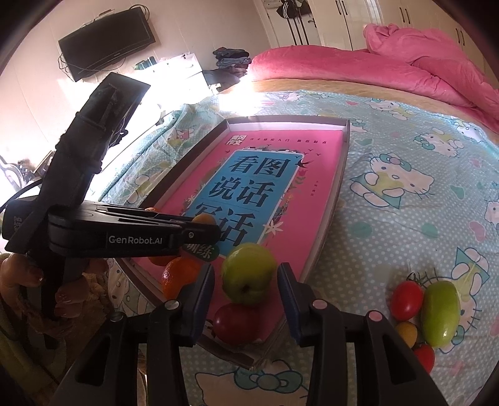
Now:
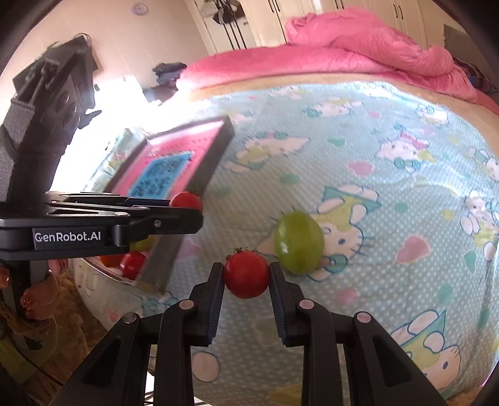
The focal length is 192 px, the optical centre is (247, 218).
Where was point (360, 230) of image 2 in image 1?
[475, 302]
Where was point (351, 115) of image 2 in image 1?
[458, 158]
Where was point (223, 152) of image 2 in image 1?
[344, 167]
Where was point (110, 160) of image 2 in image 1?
[168, 137]
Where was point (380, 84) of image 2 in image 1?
[473, 126]
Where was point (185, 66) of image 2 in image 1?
[247, 54]
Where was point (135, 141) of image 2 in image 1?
[203, 121]
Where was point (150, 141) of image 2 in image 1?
[230, 125]
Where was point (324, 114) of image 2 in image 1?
[437, 150]
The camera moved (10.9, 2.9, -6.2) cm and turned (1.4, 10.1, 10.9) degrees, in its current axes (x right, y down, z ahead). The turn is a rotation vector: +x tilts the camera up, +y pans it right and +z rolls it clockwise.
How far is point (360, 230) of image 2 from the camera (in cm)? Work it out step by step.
Same point in image 1: (475, 302)
Lens distortion: too large to triangulate
Estimated depth ≈ 15.6 cm
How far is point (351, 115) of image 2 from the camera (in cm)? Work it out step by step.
Same point in image 1: (458, 158)
Lens distortion: too large to triangulate
Estimated depth ≈ 27.2 cm
